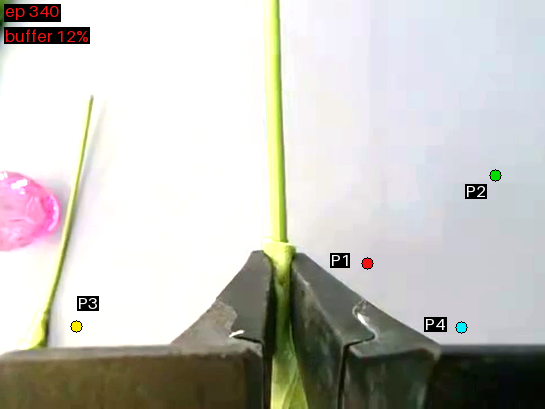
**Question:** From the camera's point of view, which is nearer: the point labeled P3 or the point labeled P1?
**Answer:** the point labeled P1

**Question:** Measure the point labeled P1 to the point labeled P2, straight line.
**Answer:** 95 mm

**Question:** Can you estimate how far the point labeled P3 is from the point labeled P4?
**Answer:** 279 mm

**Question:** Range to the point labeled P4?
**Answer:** 230 mm

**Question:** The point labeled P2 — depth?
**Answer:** 235 mm

